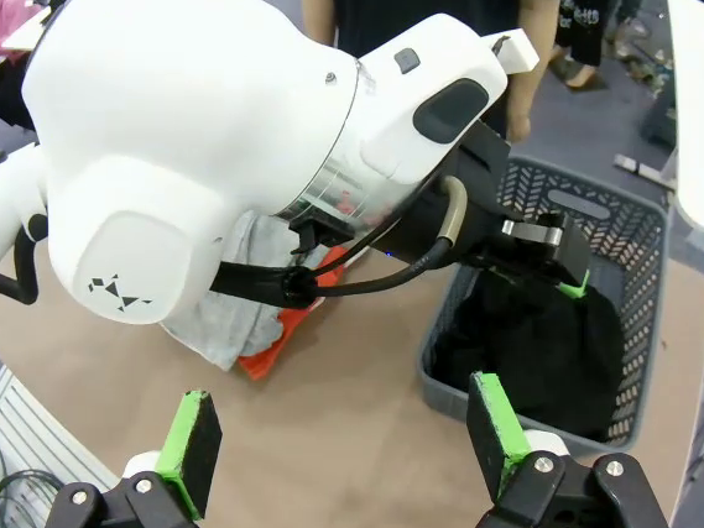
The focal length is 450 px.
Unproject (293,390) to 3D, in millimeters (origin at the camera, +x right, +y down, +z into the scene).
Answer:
(-70, 150, 520)

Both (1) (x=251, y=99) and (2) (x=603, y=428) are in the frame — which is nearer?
(1) (x=251, y=99)

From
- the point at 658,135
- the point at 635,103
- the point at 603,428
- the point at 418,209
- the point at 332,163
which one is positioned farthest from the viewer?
the point at 635,103

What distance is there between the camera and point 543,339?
0.448m

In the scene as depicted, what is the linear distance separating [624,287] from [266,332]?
46.6 centimetres

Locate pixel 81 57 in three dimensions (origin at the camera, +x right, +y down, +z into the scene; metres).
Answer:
(-0.089, -0.068, 0.118)

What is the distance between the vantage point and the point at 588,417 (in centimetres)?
38.6

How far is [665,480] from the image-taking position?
0.397m

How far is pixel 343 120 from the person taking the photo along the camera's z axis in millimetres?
174

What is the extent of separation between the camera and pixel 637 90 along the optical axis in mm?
2087

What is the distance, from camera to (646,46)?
2.308 m

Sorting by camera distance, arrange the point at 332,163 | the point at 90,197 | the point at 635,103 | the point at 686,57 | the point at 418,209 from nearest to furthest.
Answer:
the point at 90,197 < the point at 332,163 < the point at 418,209 < the point at 686,57 < the point at 635,103

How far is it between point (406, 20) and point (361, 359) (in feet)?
1.647

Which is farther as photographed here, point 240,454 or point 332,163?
point 240,454

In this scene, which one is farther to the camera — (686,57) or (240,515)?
(686,57)

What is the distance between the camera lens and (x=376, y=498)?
0.443m

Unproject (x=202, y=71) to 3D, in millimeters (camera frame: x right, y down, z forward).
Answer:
(-50, -64, 135)

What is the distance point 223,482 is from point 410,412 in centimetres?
23.4

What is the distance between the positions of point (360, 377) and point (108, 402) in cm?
34.7

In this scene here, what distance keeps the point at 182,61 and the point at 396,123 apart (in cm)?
8.6

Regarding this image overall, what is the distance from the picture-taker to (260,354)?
20.17 inches

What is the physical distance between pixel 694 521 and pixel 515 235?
156.2cm

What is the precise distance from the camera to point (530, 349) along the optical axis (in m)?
0.441
